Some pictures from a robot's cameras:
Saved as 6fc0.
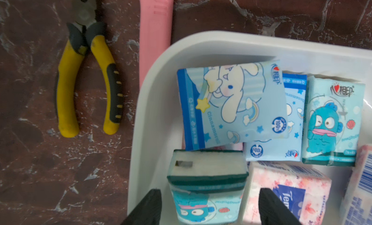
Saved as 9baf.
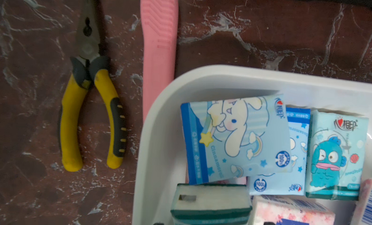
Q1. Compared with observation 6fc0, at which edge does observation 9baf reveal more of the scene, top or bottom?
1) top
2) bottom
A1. 1) top

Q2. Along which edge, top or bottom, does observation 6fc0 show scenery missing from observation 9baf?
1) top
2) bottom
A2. 2) bottom

